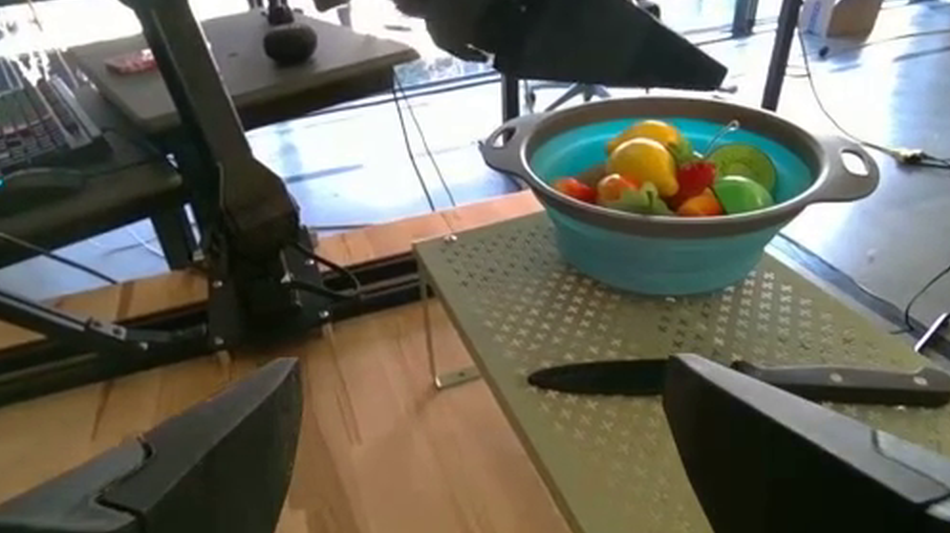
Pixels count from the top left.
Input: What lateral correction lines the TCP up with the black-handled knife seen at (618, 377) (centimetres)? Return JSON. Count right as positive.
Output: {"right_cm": 9.1}
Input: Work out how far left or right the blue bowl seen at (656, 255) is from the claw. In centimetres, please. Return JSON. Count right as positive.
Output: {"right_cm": 12.0}
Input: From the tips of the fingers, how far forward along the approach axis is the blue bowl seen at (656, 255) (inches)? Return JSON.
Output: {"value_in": 10.0}
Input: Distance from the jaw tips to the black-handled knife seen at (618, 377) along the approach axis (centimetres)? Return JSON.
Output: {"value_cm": 21.0}
